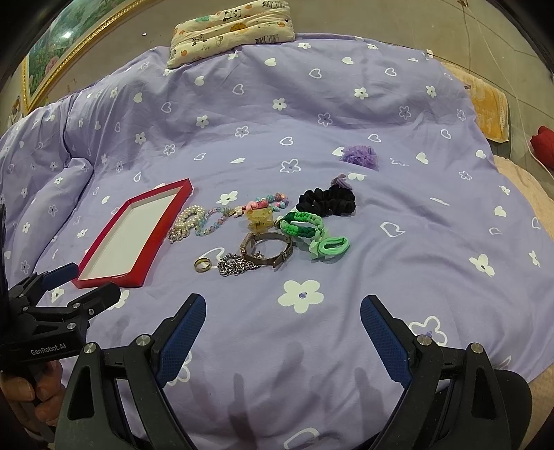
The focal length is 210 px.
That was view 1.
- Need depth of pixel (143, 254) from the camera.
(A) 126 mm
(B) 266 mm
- B
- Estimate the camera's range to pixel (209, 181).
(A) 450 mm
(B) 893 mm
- A
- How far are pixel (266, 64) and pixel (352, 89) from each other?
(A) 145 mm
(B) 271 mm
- B
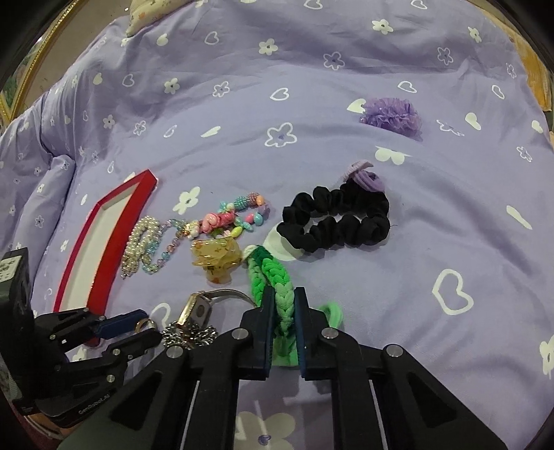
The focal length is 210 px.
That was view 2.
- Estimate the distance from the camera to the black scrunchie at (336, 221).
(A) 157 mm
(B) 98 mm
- A
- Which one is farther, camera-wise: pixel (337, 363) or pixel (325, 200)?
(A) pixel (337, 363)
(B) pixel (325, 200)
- B
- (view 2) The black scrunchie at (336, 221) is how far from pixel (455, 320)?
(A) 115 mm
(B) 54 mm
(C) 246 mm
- A
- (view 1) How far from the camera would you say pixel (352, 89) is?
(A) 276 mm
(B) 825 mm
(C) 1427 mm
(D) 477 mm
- D
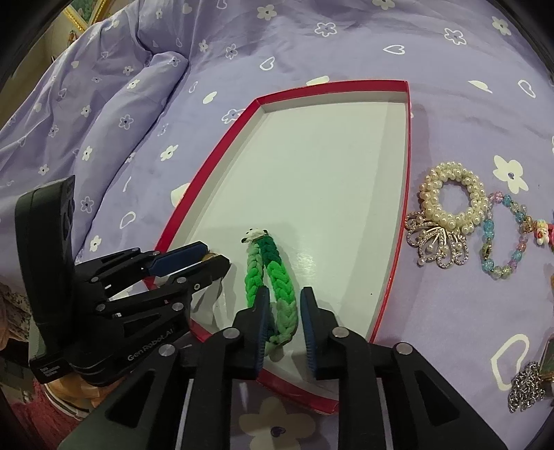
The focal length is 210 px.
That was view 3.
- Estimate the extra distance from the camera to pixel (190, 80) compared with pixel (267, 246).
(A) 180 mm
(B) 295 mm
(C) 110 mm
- B
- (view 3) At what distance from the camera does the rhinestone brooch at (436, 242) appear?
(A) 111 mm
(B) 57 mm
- A
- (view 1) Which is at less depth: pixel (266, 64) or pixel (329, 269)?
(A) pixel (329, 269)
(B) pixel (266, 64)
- A
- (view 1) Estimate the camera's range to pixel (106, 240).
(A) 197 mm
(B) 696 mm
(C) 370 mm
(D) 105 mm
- C
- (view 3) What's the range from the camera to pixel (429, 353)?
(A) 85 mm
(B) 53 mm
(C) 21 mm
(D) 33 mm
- A
